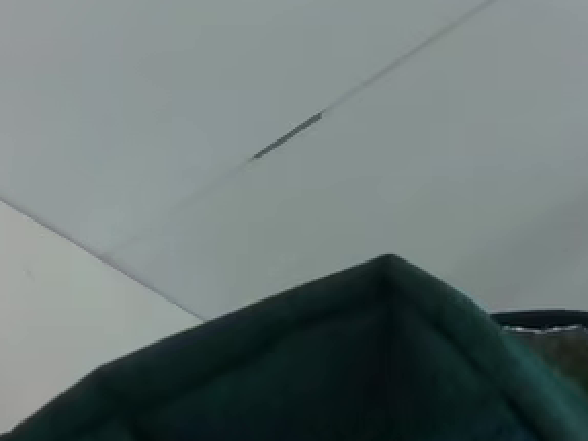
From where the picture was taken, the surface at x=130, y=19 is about fifty-three centimetres away.
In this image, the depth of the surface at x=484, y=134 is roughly seventy-eight centimetres.
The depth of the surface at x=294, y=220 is seventy-six centimetres.
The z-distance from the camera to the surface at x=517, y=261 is one hundred two centimetres.
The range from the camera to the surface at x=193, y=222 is seventy centimetres.
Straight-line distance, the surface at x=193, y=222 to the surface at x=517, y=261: thirty-nine centimetres.
